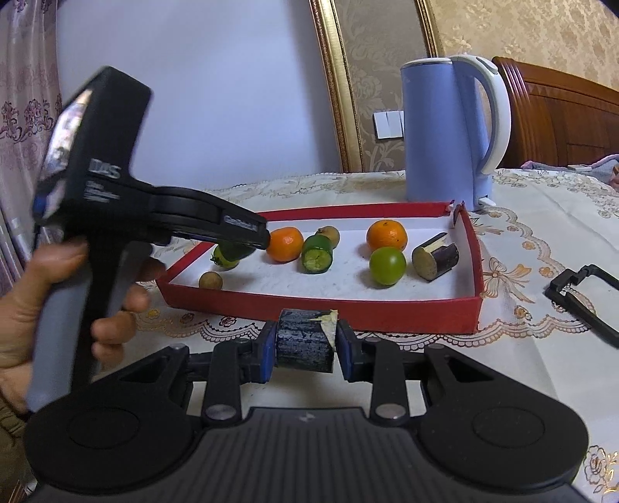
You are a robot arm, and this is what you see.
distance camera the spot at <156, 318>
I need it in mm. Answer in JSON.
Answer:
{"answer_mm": 287}
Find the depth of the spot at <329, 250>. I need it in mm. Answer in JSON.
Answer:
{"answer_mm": 303}
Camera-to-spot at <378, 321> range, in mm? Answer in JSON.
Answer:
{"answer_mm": 207}
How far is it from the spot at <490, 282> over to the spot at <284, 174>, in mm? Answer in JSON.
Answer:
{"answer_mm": 928}
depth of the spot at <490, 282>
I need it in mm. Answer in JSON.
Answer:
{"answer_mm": 233}
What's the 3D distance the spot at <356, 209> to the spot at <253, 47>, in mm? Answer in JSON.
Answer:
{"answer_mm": 880}
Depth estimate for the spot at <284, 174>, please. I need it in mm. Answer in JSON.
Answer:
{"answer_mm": 1058}
